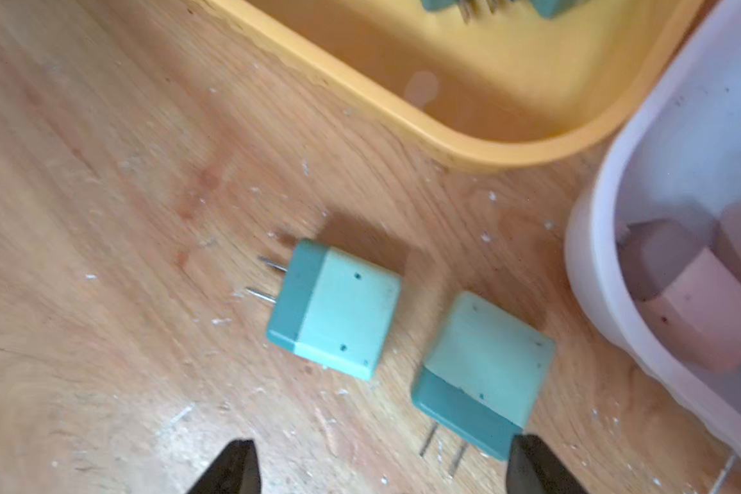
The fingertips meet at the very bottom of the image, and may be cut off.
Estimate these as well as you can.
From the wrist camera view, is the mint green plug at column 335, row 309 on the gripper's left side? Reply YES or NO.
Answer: YES
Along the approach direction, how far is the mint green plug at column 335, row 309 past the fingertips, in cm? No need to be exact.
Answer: 7 cm
